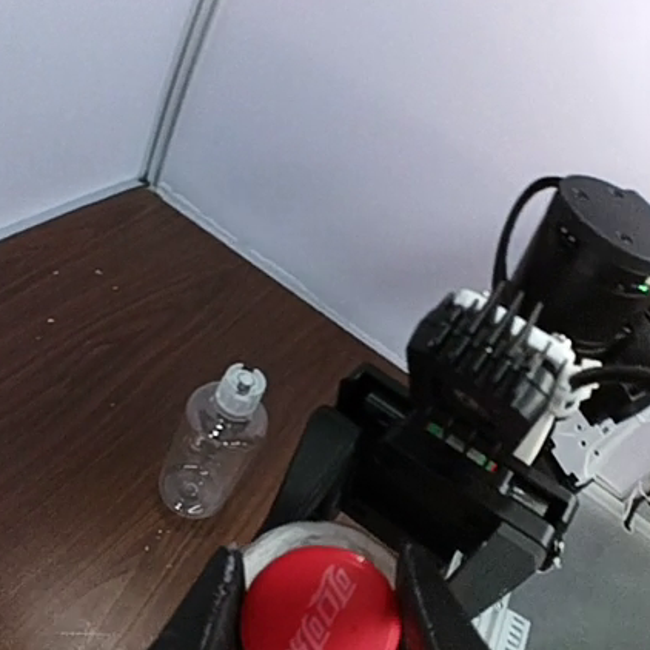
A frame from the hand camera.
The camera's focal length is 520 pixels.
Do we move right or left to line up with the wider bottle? Left
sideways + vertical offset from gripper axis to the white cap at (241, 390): 57 mm left, then 125 mm down
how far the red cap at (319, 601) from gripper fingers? 12 mm
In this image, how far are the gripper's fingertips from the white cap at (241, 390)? 284 mm
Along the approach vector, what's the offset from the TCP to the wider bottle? 244 mm
